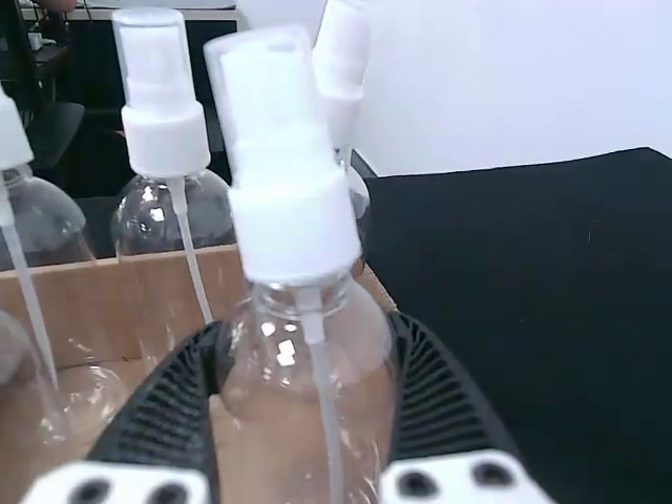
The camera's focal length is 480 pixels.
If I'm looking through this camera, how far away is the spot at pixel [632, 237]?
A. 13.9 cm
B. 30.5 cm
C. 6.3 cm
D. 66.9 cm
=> B. 30.5 cm
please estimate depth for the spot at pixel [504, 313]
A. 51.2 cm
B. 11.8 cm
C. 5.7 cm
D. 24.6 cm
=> D. 24.6 cm
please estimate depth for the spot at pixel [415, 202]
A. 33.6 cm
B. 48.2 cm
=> A. 33.6 cm
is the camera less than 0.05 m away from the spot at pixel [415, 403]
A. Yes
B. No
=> B. No
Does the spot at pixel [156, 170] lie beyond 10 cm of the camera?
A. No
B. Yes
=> B. Yes
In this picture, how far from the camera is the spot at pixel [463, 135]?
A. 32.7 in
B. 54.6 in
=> A. 32.7 in
